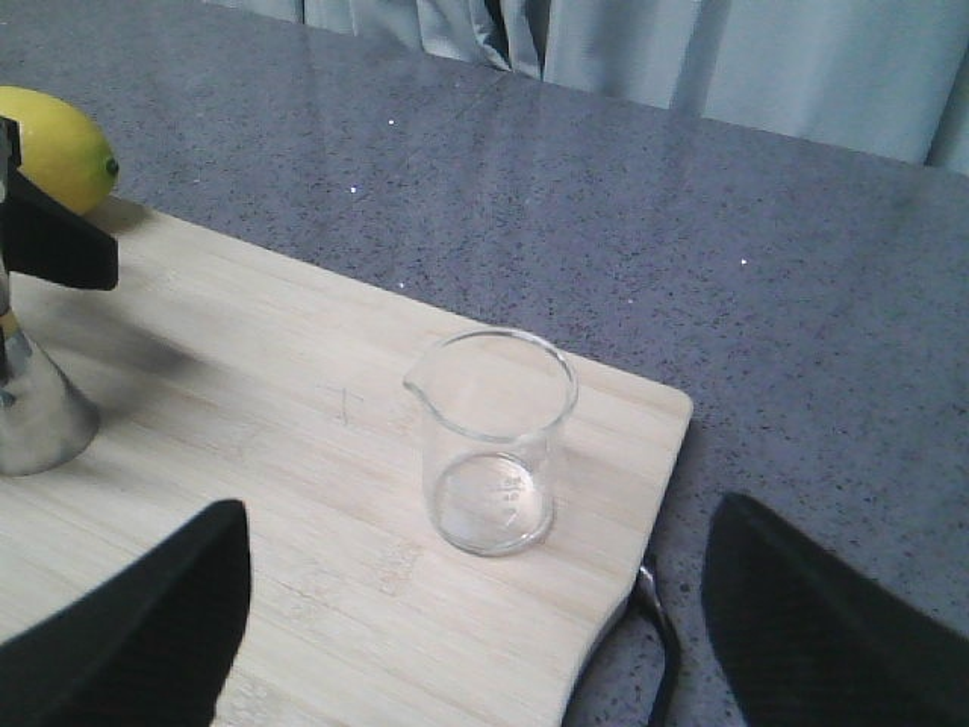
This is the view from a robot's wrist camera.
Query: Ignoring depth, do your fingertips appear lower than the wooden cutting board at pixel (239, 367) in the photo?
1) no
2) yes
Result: 2
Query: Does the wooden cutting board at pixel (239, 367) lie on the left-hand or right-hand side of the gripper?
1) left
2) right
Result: 1
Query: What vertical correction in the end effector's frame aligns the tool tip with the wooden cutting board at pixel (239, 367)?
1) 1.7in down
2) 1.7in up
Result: 1
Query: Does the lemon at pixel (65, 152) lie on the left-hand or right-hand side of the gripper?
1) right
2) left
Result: 2
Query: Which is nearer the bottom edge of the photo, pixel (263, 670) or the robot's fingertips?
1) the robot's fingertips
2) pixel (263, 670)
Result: 2
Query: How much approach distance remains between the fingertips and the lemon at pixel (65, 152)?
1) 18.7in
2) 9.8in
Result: 2
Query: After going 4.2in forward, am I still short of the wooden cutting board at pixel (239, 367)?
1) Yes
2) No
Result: 1
